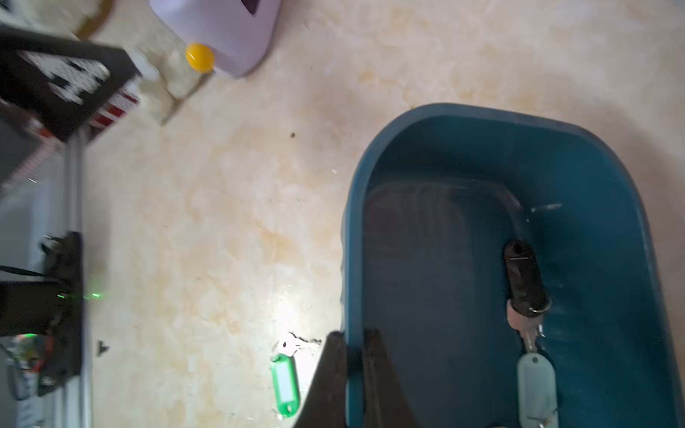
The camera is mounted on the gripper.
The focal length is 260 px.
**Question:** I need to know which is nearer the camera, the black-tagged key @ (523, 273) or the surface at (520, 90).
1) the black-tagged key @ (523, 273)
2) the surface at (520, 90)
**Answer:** 1) the black-tagged key @ (523, 273)

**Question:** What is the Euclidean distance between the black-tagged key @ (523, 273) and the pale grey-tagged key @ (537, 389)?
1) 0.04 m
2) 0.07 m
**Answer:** 2) 0.07 m

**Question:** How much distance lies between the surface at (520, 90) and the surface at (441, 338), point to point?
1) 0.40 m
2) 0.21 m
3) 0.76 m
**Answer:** 2) 0.21 m

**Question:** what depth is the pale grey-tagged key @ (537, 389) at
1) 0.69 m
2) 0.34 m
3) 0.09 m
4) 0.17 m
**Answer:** 4) 0.17 m

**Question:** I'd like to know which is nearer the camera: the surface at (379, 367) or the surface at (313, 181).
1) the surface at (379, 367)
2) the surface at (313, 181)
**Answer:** 1) the surface at (379, 367)

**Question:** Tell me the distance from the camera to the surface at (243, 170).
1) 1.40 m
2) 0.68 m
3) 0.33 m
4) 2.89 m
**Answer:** 3) 0.33 m

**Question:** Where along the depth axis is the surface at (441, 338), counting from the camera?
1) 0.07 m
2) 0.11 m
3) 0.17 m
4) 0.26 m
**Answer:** 3) 0.17 m

